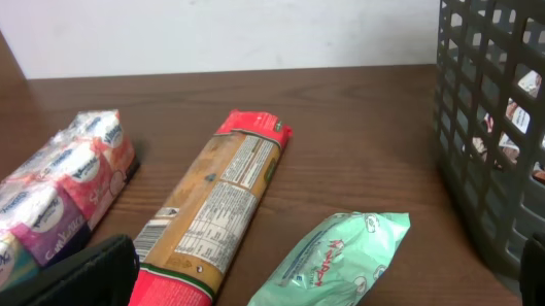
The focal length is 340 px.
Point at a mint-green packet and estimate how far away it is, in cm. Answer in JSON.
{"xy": [334, 265], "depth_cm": 22.4}
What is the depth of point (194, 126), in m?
0.47
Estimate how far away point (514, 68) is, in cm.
18.2
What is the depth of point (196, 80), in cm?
59.5
